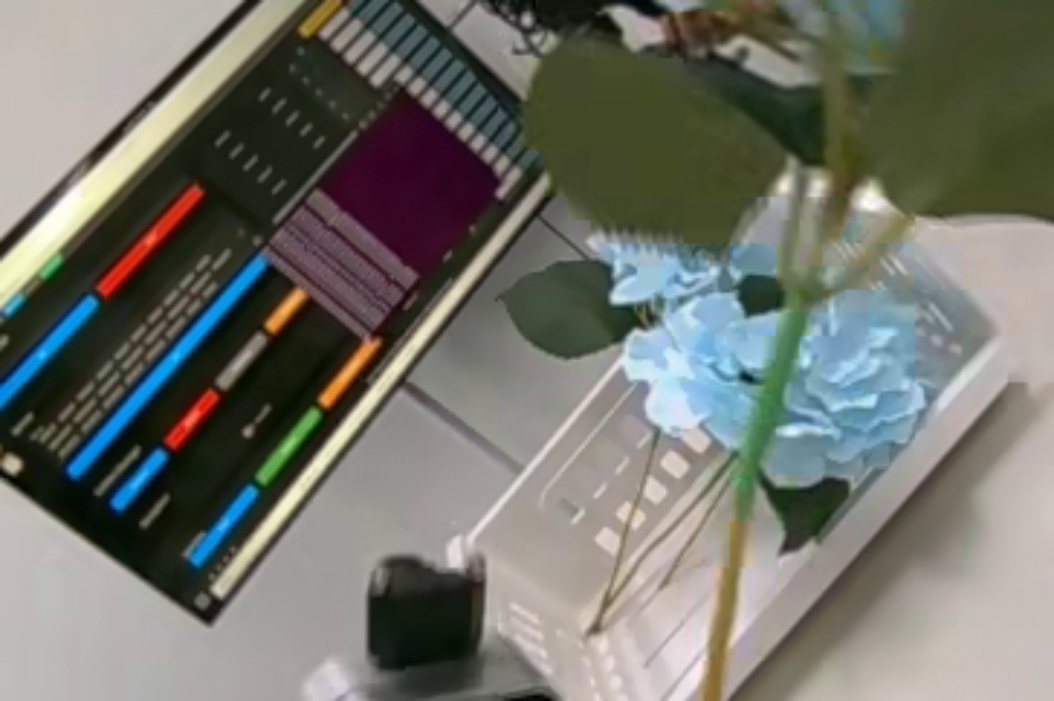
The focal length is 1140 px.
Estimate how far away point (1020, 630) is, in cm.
50.6
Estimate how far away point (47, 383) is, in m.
1.828
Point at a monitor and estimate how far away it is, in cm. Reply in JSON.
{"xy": [235, 267], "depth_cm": 193.0}
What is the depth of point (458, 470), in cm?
250.6
